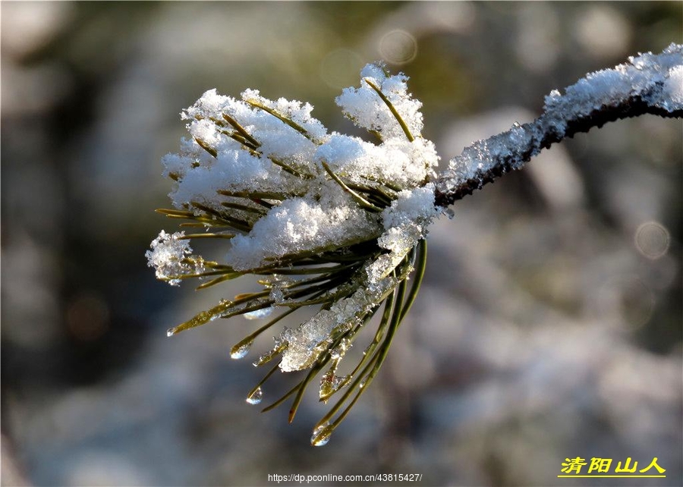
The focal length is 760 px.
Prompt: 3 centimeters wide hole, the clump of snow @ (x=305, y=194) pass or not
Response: no

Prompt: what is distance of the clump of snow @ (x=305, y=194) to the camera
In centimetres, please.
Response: 17.1 centimeters

